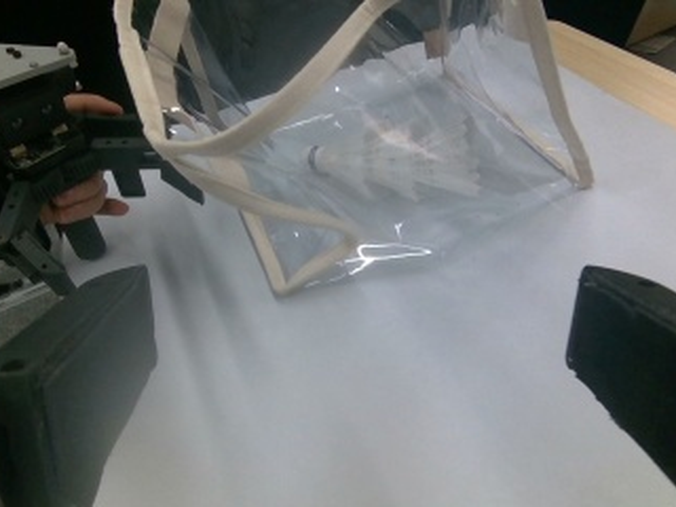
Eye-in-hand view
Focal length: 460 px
How far into the scene is the spot at column 377, row 180, counting from the camera? Use m.
0.384
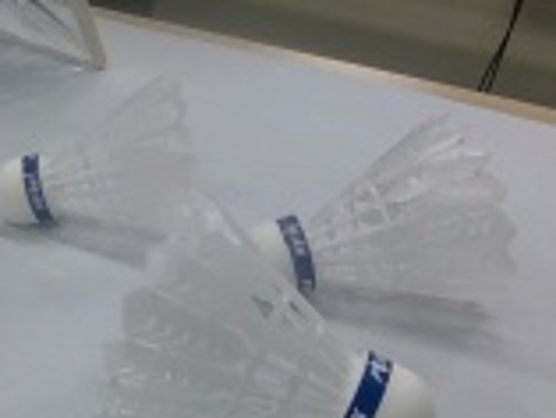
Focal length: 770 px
How far into the scene is the spot at column 217, row 384, counting from the camera? Use m.
0.174
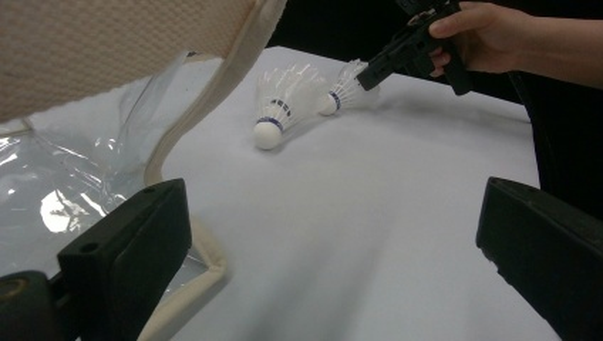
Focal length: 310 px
How far into the scene is the spot at column 177, row 323, counting from the camera? Use m.
0.138
